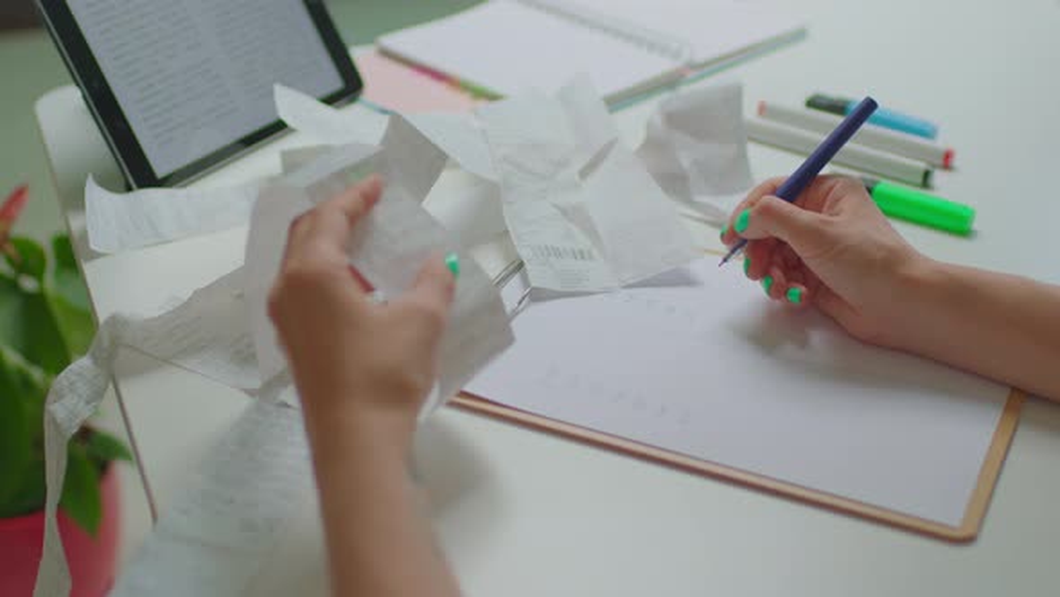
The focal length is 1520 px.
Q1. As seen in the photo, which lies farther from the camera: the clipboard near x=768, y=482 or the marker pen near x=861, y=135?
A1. The marker pen.

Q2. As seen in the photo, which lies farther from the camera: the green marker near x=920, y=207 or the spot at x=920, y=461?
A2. The green marker near x=920, y=207.

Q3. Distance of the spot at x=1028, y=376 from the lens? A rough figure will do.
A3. 86 cm.

